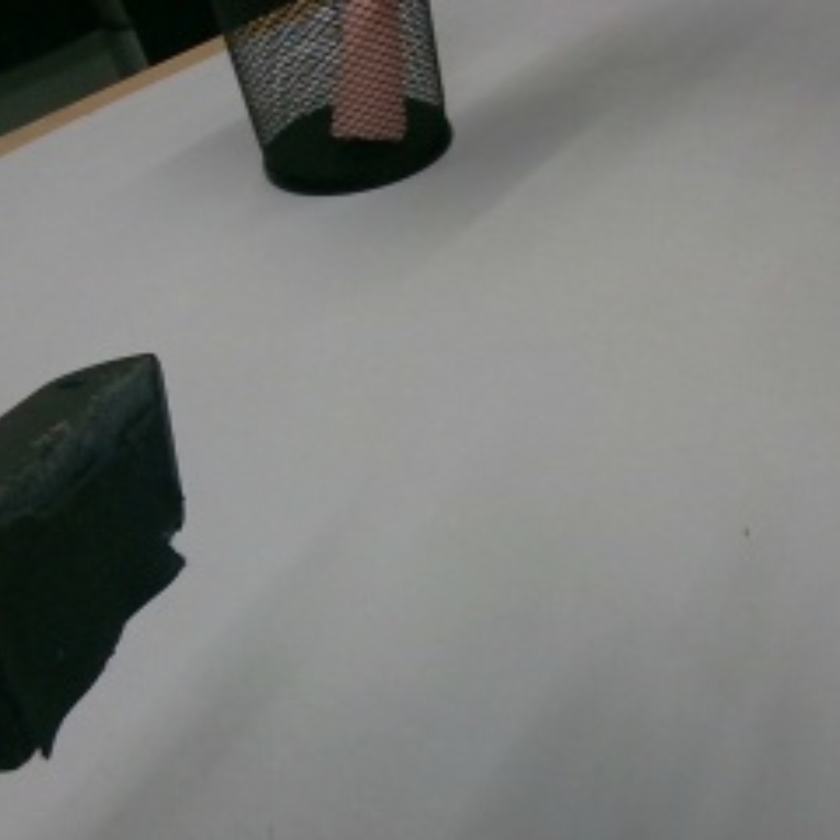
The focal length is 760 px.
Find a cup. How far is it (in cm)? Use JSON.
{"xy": [337, 89], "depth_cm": 28.8}
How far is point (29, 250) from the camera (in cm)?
31.1
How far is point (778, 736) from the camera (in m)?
0.131
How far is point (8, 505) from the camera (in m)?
0.066
